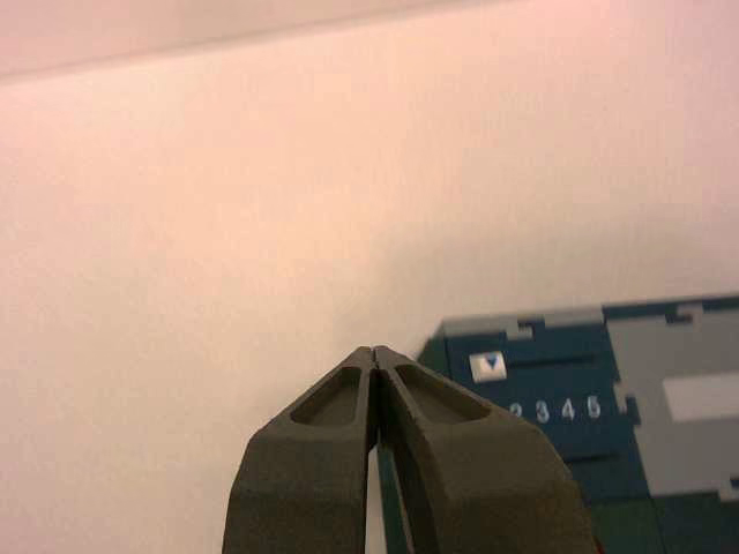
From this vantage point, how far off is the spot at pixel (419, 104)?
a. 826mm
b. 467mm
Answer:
b.
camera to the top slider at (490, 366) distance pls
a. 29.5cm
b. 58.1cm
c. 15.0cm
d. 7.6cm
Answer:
a.
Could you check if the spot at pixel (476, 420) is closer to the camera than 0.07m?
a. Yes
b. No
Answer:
b.
